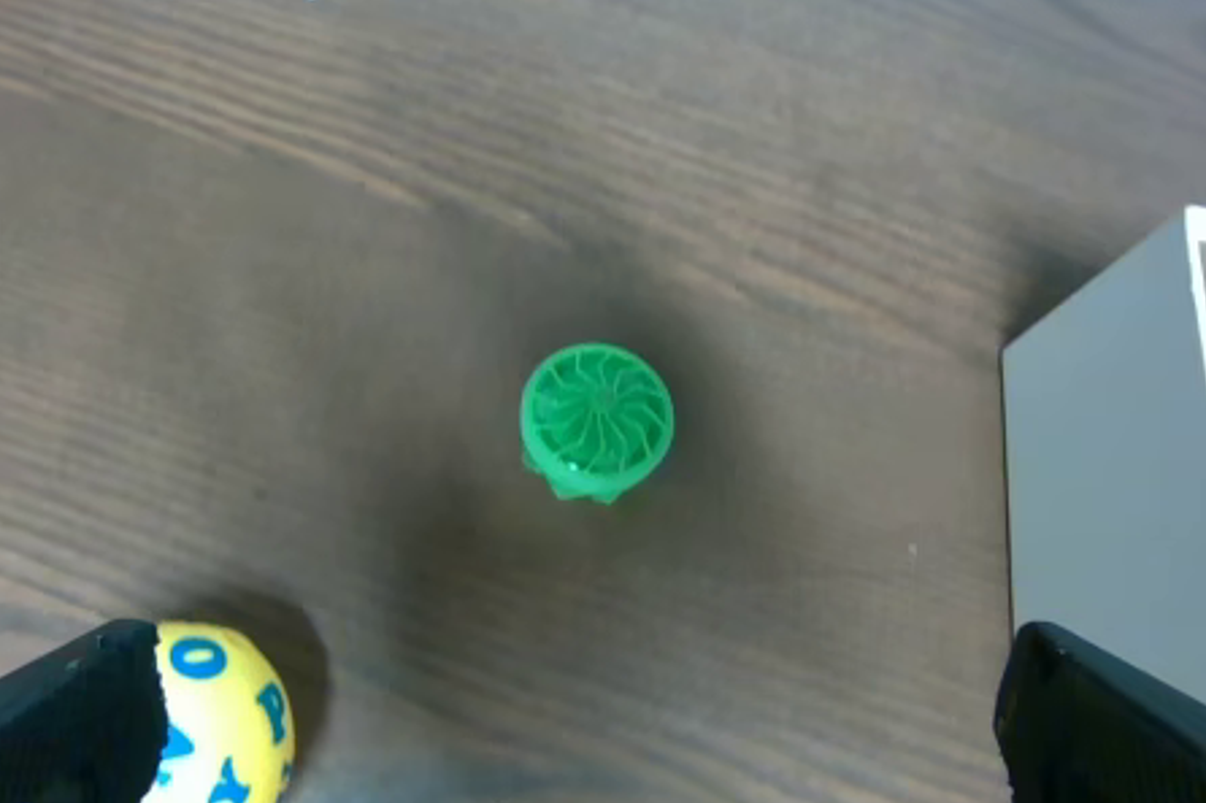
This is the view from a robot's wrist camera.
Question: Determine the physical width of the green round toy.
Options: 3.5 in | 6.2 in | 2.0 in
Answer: 2.0 in

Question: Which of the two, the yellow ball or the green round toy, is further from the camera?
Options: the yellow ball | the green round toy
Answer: the green round toy

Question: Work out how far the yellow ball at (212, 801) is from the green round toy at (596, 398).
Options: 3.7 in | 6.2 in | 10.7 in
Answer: 6.2 in

